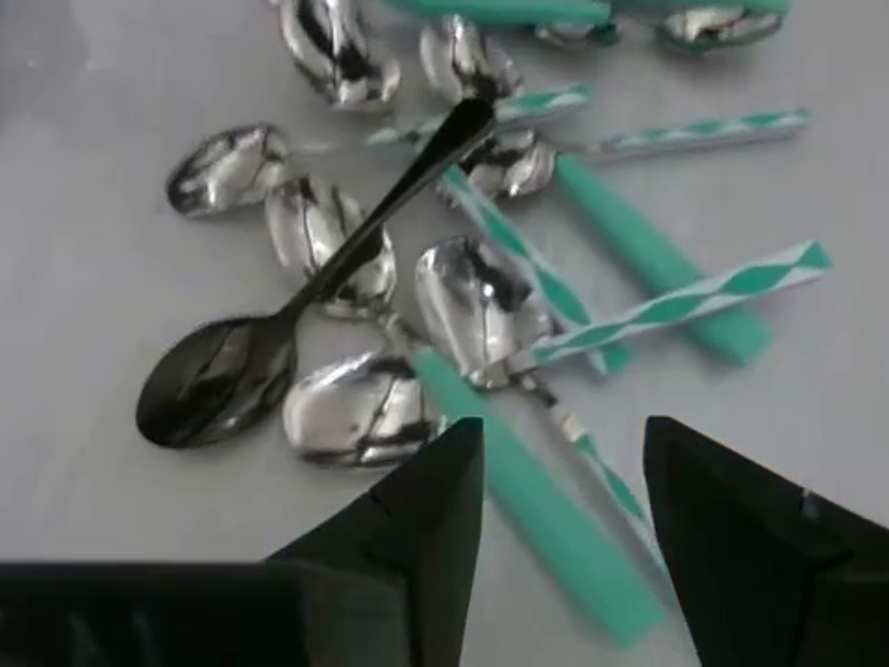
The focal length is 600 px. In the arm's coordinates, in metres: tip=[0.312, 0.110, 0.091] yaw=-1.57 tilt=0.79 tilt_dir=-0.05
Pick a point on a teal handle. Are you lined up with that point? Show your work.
Teal handle: at (549, 510)
Spot straight below the gripper: (527, 506)
Gap right in the picture ≈ 0.006 m
Gap up in the picture ≈ -0.001 m
Picture right, in the arm's axes = (cos(yaw), sin(yaw)) = (cos(-1.57), sin(-1.57)) = (0.001, -1.000)
Picture up, in the arm's axes = (-sin(yaw), cos(yaw)) = (1.000, 0.001)
Move = gap right × picture right + gap up × picture up = 0.006 × (0.001, -1.000) + (-0.001) × (1.000, 0.001) = (-0.001, -0.006) m
Goal = tip + move = (0.312, 0.110) + (-0.001, -0.006) = (0.311, 0.104) m
Distance to move = √((-0.001)² + (-0.006)²) = 0.006 m
Lined up (within 0.02 m)? 0.006 < 0.02, so yes
